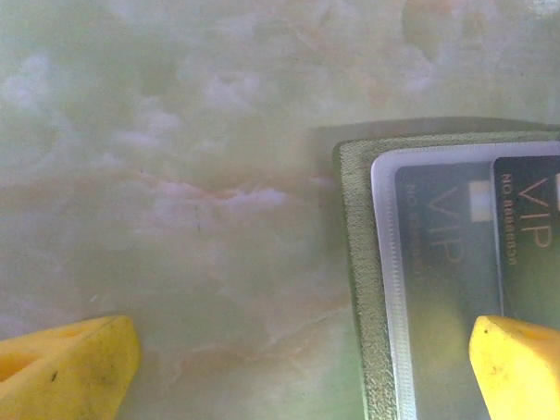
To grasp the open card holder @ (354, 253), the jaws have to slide right.
